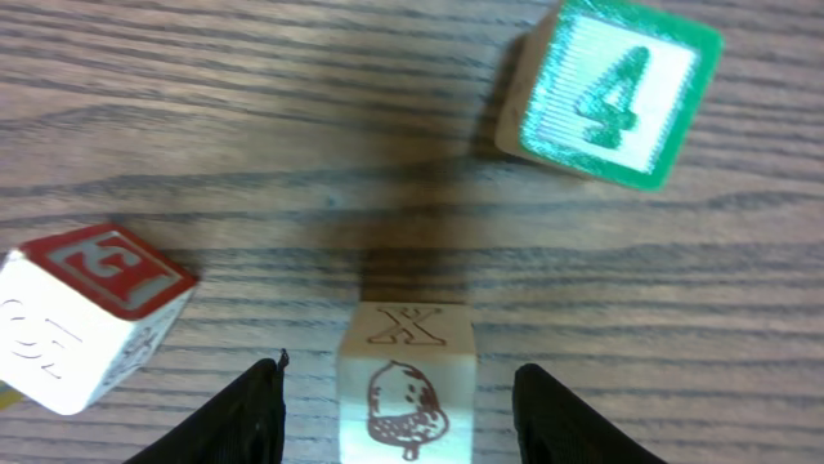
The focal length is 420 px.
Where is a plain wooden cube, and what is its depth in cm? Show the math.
Position in the image: (407, 362)
Edge pixels: (337, 383), (474, 383)
Size in pixels = 474 − 337 = 137 px
True size ≈ 2.8 cm
Depth = focal length × true size ÷ size in pixels = 420 × 2.8 ÷ 137 = 8.6 cm
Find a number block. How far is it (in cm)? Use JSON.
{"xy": [616, 66], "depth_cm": 7.4}
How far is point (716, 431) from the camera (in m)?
0.12
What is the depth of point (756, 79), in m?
0.10
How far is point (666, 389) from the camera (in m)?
0.12
